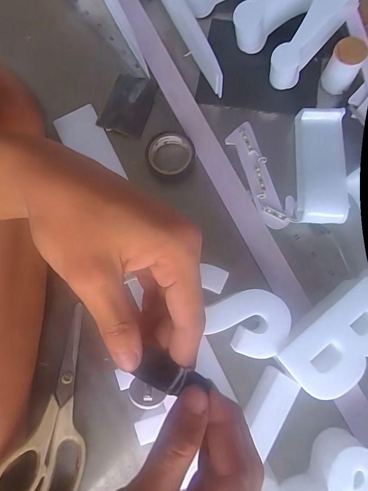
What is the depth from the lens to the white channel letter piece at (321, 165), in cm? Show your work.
Opposite edges: (320, 108), (322, 224)
Physical size across the view ≈ 11.9 cm
Size in the image = √((322 - 320)² + (224 - 108)²) = 116 px
Focal length ≈ 320 px
Depth = focal length × physical size / size in the image = 320 × 11.9 / 116 = 32.8 cm
